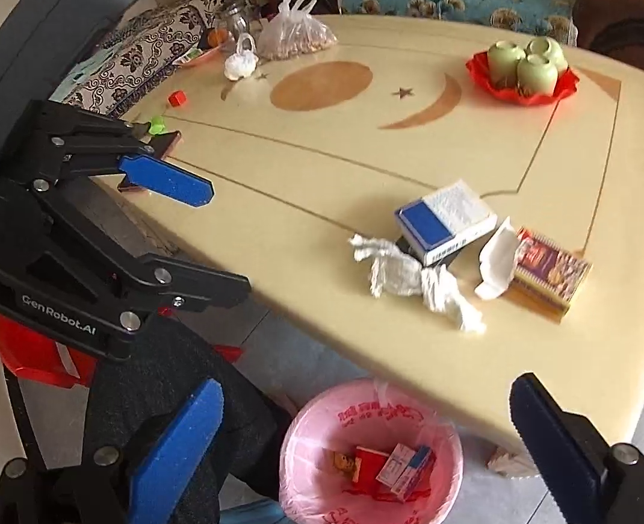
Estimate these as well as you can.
(1) What depth would a depth sensor at the camera report for the point at (498, 491)? (Unit: millimeters)
Solution: 570 mm
(2) Compute the norm of the vector from the point at (123, 79) to the point at (316, 361). (Unit: millimeters)
Solution: 1724 mm
(3) how far away is the point at (123, 79) from the camera in this shot
(Unit: millimeters)
Solution: 1560 mm
(4) Could you work out the distance between the point at (582, 353) and the point at (498, 491)? (Unit: millimeters)
Solution: 485 mm
(5) camera to the point at (316, 361) distance pls
(Unit: millimeters)
Solution: 864 mm
(6) What is the distance between the camera and the point at (358, 108)? (Unit: millimeters)
Solution: 582 mm
(7) Estimate the distance between the camera and the point at (365, 10). (Unit: millimeters)
Solution: 1239 mm
(8) What's the distance to the point at (524, 65) from the camera position? (Unit: millimeters)
Solution: 451 mm
